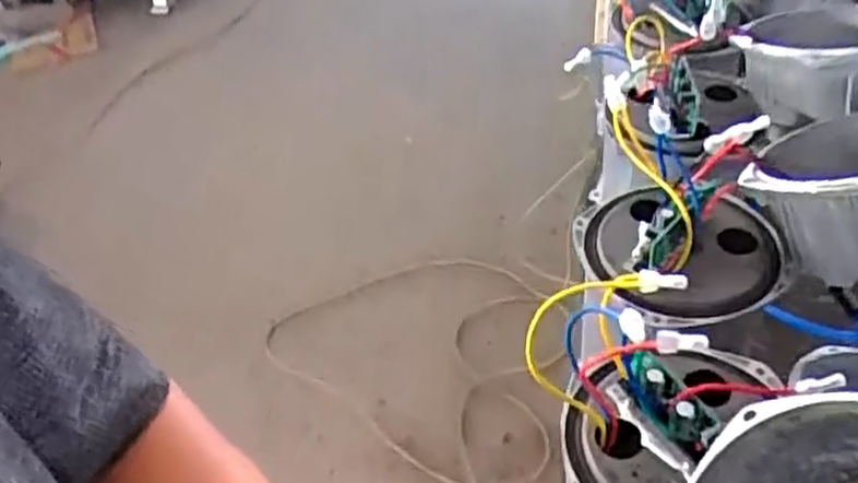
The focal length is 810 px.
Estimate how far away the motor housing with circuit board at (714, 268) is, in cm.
55.0
